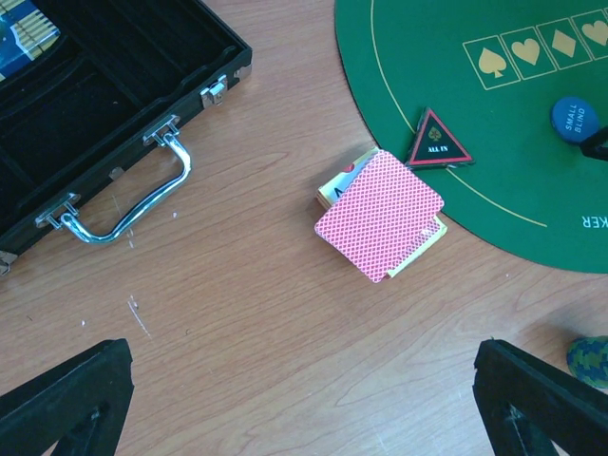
Looking through the back of a transparency of this image, is the triangle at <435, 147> on the left or right of the case handle? Answer: left
If the triangle were turned to face toward the case handle, which way would it face in the image, right or left? Answer: left
If this photo were printed as a transparency, would the black case at <131, 68> appear on the left or right when viewed face-down? Answer: right
